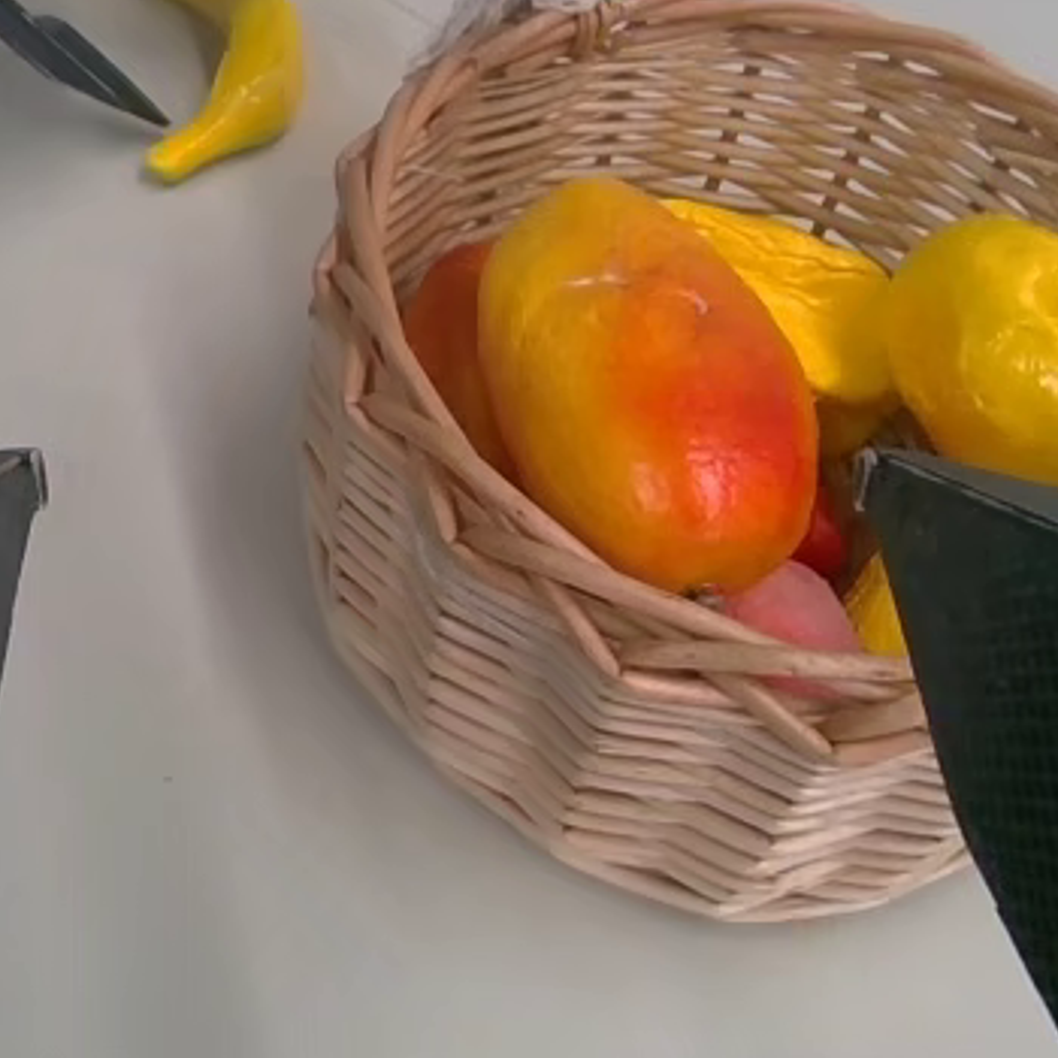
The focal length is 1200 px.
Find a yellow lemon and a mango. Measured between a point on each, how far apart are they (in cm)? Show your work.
Yellow lemon: pixel (817, 285), depth ≈ 29.0 cm
Mango: pixel (642, 376), depth ≈ 21.5 cm
Difference across the image ≈ 6.3 cm
Depth difference = 29.0 - 21.5 = 7.5 cm
Straight-line distance = √(difference across the image² + depth difference²) = √(6.3² + 7.5²) = 9.8 cm
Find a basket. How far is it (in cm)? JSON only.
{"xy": [603, 708], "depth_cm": 19.7}
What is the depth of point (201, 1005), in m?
0.231
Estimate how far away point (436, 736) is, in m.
0.245
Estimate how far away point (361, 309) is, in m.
0.224
